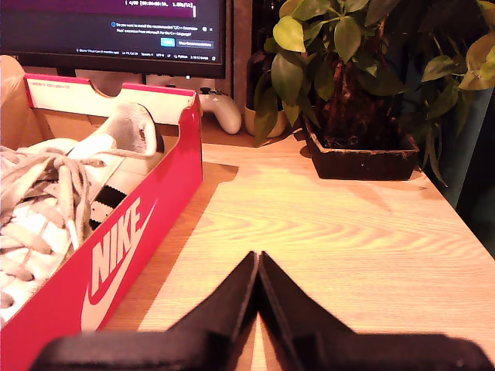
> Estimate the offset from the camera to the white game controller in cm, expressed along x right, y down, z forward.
(-5.0, -12.1, 54.6)
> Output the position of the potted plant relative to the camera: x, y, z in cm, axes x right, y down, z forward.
(13.7, -11.0, 46.3)
